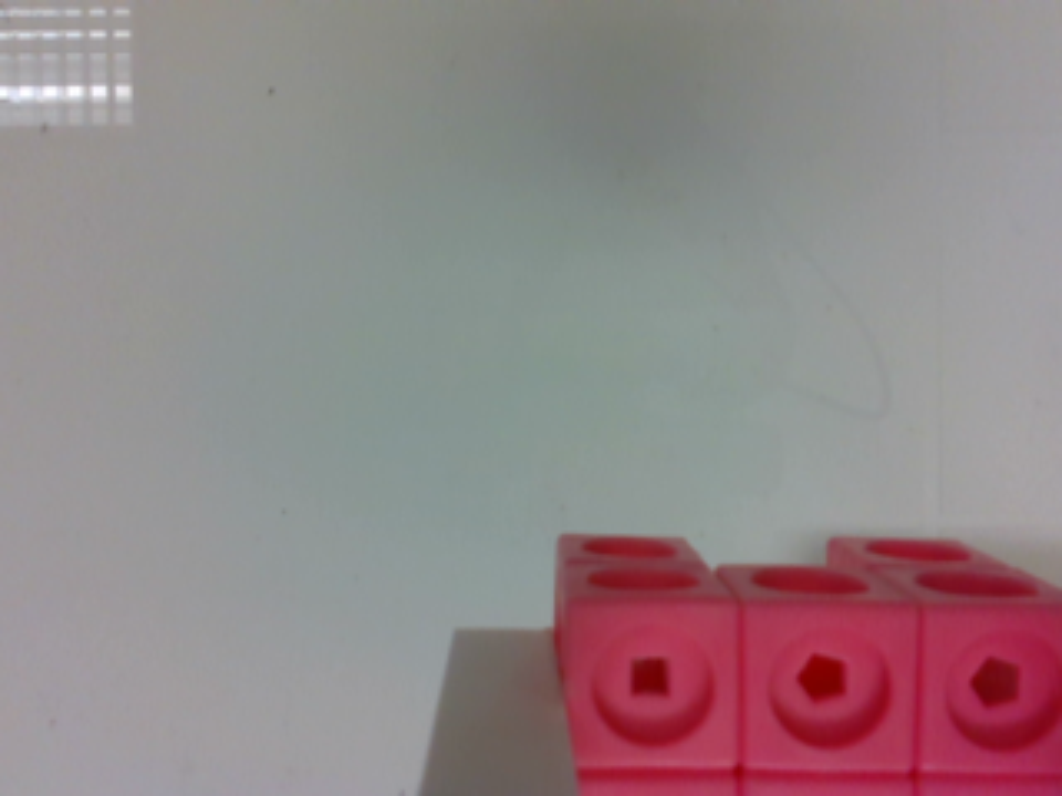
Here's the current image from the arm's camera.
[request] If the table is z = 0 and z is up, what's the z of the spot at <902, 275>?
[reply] Its height is 0.0 centimeters.
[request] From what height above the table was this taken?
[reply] The camera is at 25.9 centimeters.
